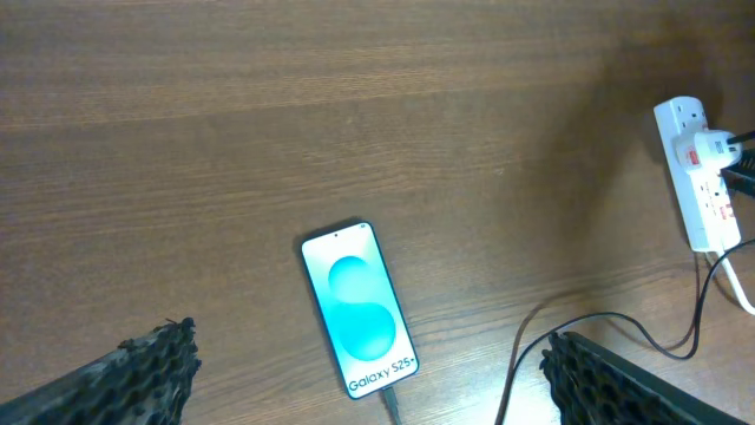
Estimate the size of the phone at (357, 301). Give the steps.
Physical size ≈ 15.8 cm
Edge pixels: (334, 230), (385, 386)
Size in the image = √((385 - 334)² + (386 - 230)²) = 164 px
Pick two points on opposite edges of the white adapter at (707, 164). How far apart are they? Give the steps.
Physical size ≈ 20.6 cm
Edge pixels: (689, 97), (729, 248)
Size in the image = √((729 - 689)² + (248 - 97)²) = 156 px
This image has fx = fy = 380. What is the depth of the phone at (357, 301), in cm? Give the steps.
Depth = focal length × physical size / size in the image = 380 × 15.8 / 164 = 36.6 cm
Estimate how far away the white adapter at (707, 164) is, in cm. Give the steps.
Depth = focal length × physical size / size in the image = 380 × 20.6 / 156 = 50.2 cm
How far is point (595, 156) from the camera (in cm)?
48.9
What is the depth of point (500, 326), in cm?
41.7
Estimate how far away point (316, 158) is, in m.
0.394
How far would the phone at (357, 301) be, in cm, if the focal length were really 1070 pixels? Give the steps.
Depth = focal length × physical size / size in the image = 1070 × 15.8 / 164 = 103.1 cm
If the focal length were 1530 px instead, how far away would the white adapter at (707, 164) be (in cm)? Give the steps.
Depth = focal length × physical size / size in the image = 1530 × 20.6 / 156 = 202.0 cm
